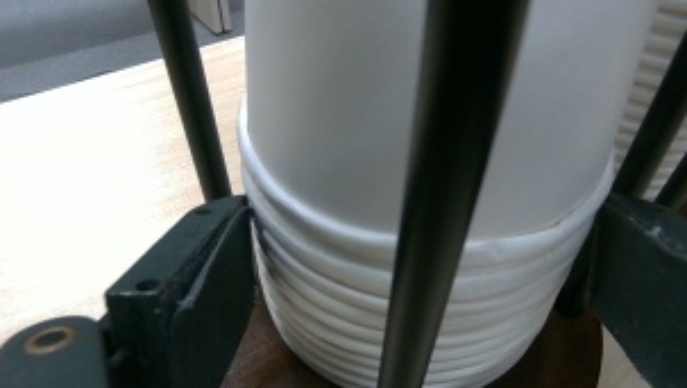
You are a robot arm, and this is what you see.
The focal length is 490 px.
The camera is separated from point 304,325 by 0.09m.
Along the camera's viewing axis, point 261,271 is 0.10m out.
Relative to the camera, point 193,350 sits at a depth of 0.07m.
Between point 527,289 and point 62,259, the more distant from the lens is point 62,259.
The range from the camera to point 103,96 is 0.22m.
